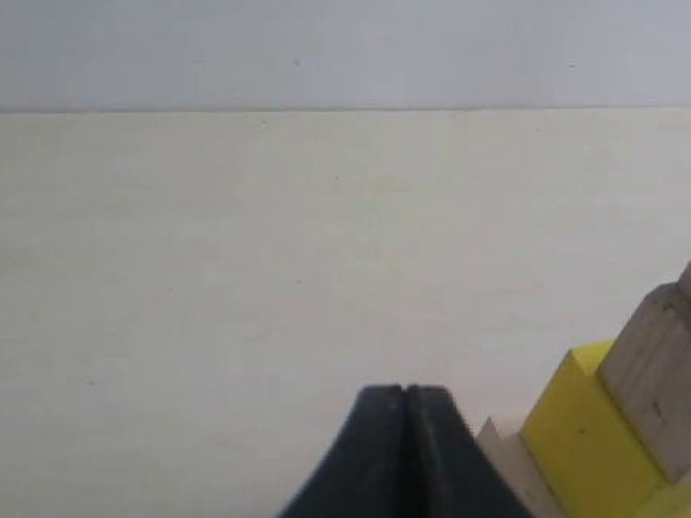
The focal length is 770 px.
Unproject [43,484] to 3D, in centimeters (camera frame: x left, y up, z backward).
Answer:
(13.9, -10.4, -37.7)

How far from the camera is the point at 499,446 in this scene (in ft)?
1.10

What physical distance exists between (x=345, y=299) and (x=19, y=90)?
272 mm

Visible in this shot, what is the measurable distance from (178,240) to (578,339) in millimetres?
264

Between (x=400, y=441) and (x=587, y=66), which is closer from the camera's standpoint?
(x=400, y=441)

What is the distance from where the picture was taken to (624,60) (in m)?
0.67

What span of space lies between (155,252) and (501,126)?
1.054 feet

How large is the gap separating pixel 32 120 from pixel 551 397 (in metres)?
0.42

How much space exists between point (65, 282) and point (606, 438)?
317mm

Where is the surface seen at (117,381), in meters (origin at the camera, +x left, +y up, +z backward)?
(0.119, -0.064, -0.421)

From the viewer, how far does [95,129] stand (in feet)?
1.84

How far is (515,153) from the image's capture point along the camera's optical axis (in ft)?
2.08

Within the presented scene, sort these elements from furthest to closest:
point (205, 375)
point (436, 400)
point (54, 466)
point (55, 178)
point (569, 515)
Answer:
point (55, 178)
point (205, 375)
point (54, 466)
point (569, 515)
point (436, 400)

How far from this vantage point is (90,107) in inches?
22.71

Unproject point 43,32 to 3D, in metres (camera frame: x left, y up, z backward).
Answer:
(0.197, 0.149, -0.524)

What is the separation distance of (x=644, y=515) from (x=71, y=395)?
0.921 feet

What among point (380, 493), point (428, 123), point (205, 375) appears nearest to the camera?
point (380, 493)

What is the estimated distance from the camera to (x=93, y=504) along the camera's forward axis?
374 millimetres

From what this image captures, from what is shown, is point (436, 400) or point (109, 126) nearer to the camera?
point (436, 400)

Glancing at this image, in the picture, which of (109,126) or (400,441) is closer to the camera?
(400,441)

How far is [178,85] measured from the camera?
1.902 feet

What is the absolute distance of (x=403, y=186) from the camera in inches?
22.76

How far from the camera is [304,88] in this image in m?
0.61
